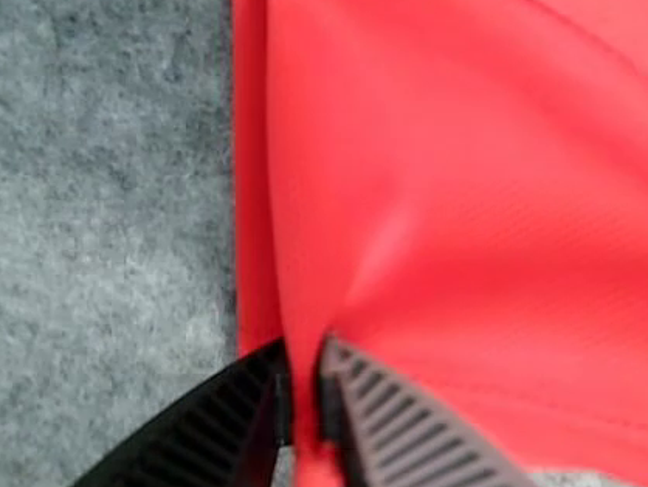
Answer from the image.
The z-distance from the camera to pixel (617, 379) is 5.6 inches.
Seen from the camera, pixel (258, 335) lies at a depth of 5.7 inches.
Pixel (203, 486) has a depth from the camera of 3.6 inches.
